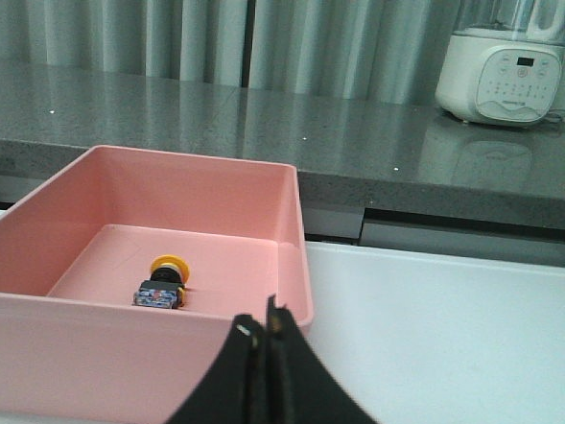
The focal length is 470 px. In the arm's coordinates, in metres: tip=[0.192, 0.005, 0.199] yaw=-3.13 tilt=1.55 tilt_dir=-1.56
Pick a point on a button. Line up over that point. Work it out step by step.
Button: pixel (163, 282)
Spot straight below the gripper: below the image
Gap right in the image ≈ -0.080 m
Gap up in the image ≈ 0.285 m
Image right, in the arm's axes = (cos(yaw), sin(yaw)) = (cos(-3.13), sin(-3.13)) = (-1.000, -0.012)
Image up, in the arm's axes = (-sin(yaw), cos(yaw)) = (0.012, -1.000)
Move = gap right × image right + gap up × image up = -0.080 × (-1.000, -0.012) + 0.285 × (0.012, -1.000) = (0.083, -0.284) m
Target = tip + move = (0.192, 0.005) + (0.083, -0.284) = (0.275, -0.279) m
Length of the move = √(0.083² + (-0.284)²) = 0.296 m
Lined up already (within 0.02 m)? 0.296 ≥ 0.02, so no
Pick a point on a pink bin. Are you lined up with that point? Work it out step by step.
Pink bin: pixel (125, 360)
Spot straight below the gripper: below the image
Gap right in the image ≈ -0.077 m
Gap up in the image ≈ 0.148 m
Image right, in the arm's axes = (cos(yaw), sin(yaw)) = (cos(-3.13), sin(-3.13)) = (-1.000, -0.012)
Image up, in the arm's axes = (-sin(yaw), cos(yaw)) = (0.012, -1.000)
Move = gap right × image right + gap up × image up = -0.077 × (-1.000, -0.012) + 0.148 × (0.012, -1.000) = (0.079, -0.147) m
Target = tip + move = (0.192, 0.005) + (0.079, -0.147) = (0.271, -0.142) m
Length of the move = √(0.079² + (-0.147)²) = 0.167 m
Lined up (within 0.02 m)? 0.167 ≥ 0.02, so no
